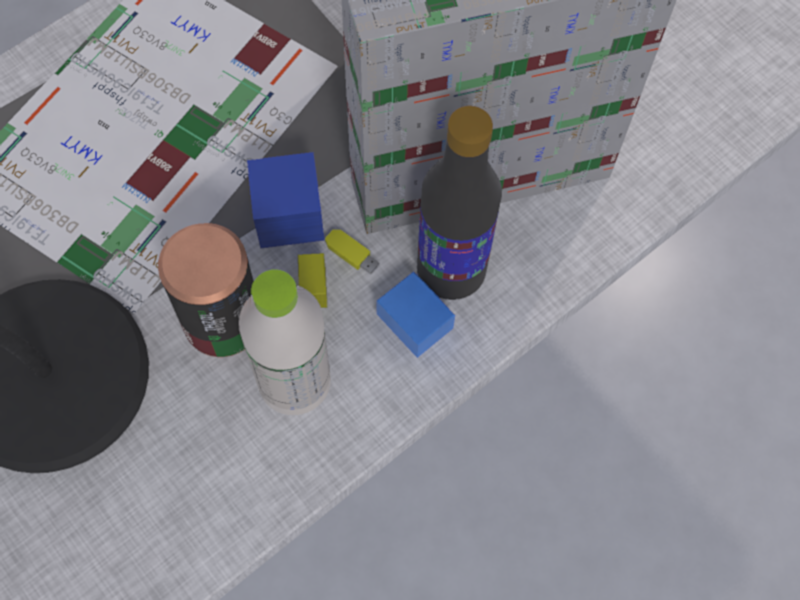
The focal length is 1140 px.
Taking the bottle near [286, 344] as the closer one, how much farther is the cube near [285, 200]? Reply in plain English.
Something like 142 millimeters.
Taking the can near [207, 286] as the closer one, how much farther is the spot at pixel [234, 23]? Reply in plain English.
Something like 235 millimeters.
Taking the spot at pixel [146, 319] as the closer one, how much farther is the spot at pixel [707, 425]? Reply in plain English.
Something like 619 millimeters.
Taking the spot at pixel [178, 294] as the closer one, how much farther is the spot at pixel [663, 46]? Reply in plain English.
Something like 234 millimeters.
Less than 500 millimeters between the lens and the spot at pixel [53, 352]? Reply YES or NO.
NO
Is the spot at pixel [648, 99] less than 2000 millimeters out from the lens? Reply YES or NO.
YES
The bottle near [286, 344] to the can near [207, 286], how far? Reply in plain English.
Looks like 84 millimeters.
